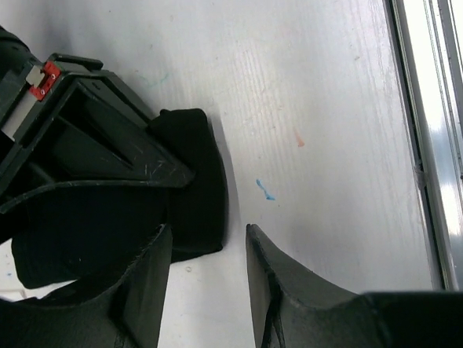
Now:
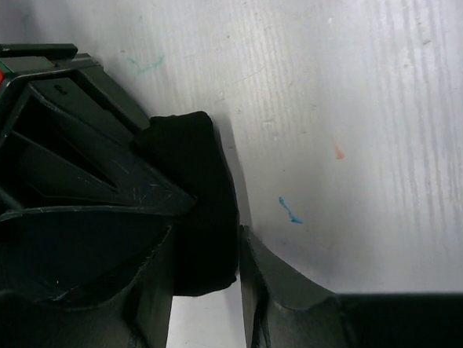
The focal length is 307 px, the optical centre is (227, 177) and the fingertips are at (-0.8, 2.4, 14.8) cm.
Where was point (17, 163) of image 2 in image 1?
[54, 150]
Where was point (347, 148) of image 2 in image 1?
[306, 138]
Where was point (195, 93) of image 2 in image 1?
[191, 100]
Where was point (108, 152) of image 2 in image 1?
[128, 135]
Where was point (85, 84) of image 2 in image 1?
[111, 86]
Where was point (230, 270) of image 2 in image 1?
[217, 239]
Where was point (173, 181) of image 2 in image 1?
[177, 158]
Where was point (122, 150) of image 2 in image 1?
[140, 132]
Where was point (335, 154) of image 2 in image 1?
[297, 143]
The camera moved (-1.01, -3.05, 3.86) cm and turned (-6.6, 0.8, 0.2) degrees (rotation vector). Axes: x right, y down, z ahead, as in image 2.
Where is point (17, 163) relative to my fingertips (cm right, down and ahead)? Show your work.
Match in image 1: (54, 150)
Lens distortion: small
Without the rotation = (54, 150) rotated by (6.6, -0.8, -0.2) degrees = (45, 114)
Parallax in y = 114 - 163 = -49 px
Pixels from centre = 114 - 177 = -63 px
Depth = (focal length * move down - pixels from centre * move ahead) / parallax = (307 * (-3.05) - (-63) * 3.86) / (-49) = (-936.35 - (-243.18)) / (-49) = -693.17 / (-49) = 14.1 cm
Right of the camera ≈ -9.8 cm
Down from the camera ≈ -0.6 cm
Offset = (right, down, depth) - fingertips = (-9.8, -0.6, 14.1) - (-0.8, 2.4, 14.8) = (-9.0, -3.0, -0.7) cm
Would closing now pinch that exact spot? no
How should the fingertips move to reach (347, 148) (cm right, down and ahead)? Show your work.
Match in image 1: (306, 138)
Lens distortion: small
Without the rotation = (306, 138) rotated by (6.6, -0.8, -0.2) degrees = (303, 101)
Parallax in y = 101 - 148 = -47 px
Pixels from centre = 101 - 177 = -76 px
Depth = (focal length * move down - pixels from centre * move ahead) / parallax = (307 * (-3.05) - (-76) * 3.86) / (-47) = (-936.35 - (-293.36)) / (-47) = -642.99 / (-47) = 13.7 cm
Right of the camera = (x - centre x) * depth / focal length = (347 - 227) * 13.7 / 307 = 5.4 cm
Down from the camera = (y - centre y) * depth / focal length = (148 - 177) * 13.7 / 307 = -1.3 cm
Offset = (right, down, depth) - fingertips = (5.4, -1.3, 13.7) - (-0.8, 2.4, 14.8) = (6.2, -3.7, -1.1) cm
Would closing now pinch that exact spot? no
